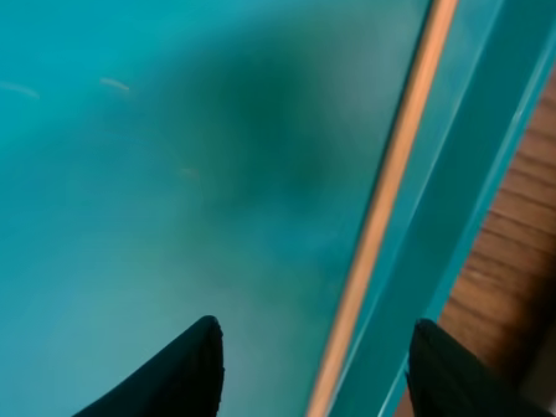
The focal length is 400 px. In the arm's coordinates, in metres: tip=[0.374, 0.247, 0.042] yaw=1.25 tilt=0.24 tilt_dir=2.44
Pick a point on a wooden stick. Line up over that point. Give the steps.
Wooden stick: at (349, 312)
Where the gripper would land: (302, 265)
Offset right in the image ≈ 0.017 m
Offset up in the image ≈ -0.016 m
Image right, in the arm's axes = (cos(yaw), sin(yaw)) = (cos(1.25), sin(1.25)) = (0.315, 0.949)
Image up, in the arm's axes = (-sin(yaw), cos(yaw)) = (-0.949, 0.315)
Move = offset right * image right + offset up * image up = 0.017 * (0.315, 0.949) + (-0.016) * (-0.949, 0.315) = (0.021, 0.011) m
Target = tip + move = (0.374, 0.247) + (0.021, 0.011) = (0.395, 0.258) m
Length of the move = sqrt(0.021^2 + 0.011^2) = 0.024 m
Lined up already (within 0.02 m)? 0.024 >= 0.02, so no
